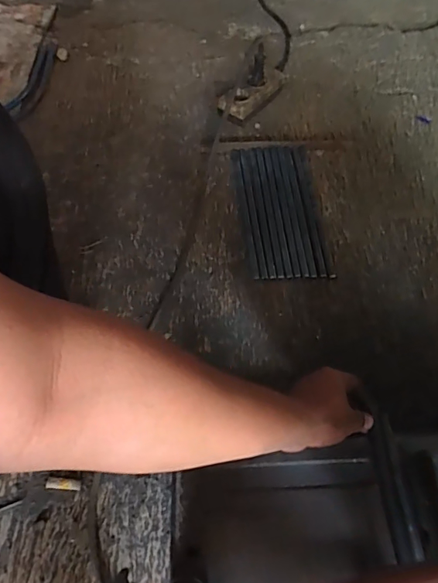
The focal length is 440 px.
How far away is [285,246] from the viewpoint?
67.4cm

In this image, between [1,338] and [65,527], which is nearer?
[1,338]

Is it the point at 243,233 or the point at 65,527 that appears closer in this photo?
the point at 65,527

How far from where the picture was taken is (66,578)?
47.7 cm

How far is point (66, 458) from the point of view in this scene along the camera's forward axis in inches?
9.96

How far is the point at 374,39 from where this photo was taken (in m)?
0.94

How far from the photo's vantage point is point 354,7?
1005 millimetres

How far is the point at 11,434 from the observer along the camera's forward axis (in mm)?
214

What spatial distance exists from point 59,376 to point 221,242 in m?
0.48

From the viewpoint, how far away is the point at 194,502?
1.477ft

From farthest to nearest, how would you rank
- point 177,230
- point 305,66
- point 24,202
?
1. point 305,66
2. point 177,230
3. point 24,202

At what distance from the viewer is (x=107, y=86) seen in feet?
2.89

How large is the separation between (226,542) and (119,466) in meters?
0.21

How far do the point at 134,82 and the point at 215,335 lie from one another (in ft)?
1.91

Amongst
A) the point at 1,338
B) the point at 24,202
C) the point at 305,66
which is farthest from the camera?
the point at 305,66

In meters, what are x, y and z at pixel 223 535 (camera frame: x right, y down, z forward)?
(0.004, 0.240, 0.431)

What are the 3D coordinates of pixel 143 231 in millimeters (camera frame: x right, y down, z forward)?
(-123, -97, 713)

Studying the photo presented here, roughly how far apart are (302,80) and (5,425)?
2.878ft

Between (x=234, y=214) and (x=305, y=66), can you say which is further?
(x=305, y=66)

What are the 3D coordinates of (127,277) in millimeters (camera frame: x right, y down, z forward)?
(-141, -21, 676)

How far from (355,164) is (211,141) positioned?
0.843 feet

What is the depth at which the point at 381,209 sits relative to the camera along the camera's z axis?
0.72 m

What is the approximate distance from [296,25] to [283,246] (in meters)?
0.62
